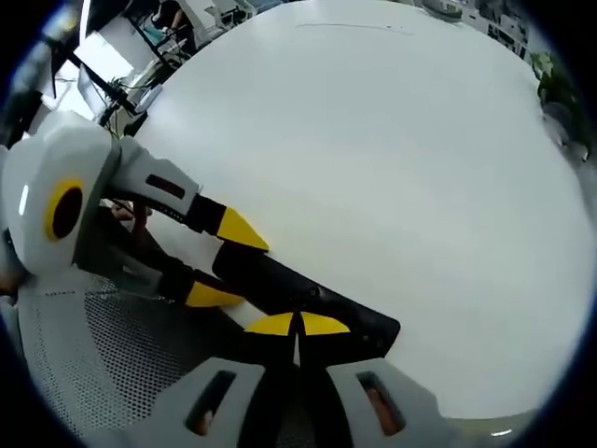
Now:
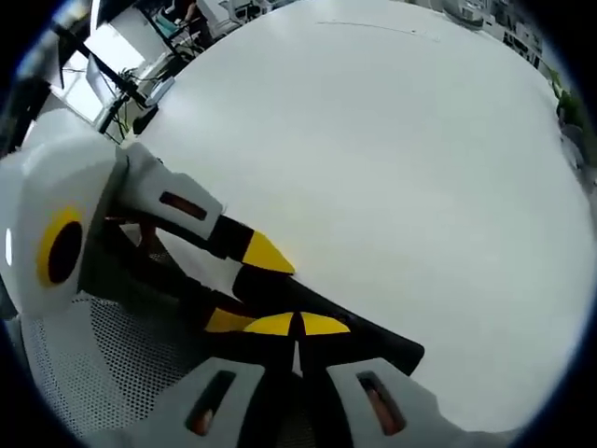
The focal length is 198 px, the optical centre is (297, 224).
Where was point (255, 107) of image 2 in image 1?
[234, 106]
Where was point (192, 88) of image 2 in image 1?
[179, 93]
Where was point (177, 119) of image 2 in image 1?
[165, 123]
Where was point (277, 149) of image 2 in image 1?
[253, 140]
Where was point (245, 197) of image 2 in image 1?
[224, 183]
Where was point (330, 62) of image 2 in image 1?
[304, 60]
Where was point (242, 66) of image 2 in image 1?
[225, 70]
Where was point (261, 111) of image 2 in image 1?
[240, 109]
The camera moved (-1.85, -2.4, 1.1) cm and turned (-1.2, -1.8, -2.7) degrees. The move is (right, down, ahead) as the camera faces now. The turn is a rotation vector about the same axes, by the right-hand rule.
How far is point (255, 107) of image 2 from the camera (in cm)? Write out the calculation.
In image 1: (234, 106)
Lens distortion: too large to triangulate
Estimated depth ≈ 22.8 cm
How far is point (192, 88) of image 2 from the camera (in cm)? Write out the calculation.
In image 1: (179, 93)
Lens distortion: too large to triangulate
Estimated depth ≈ 33.3 cm
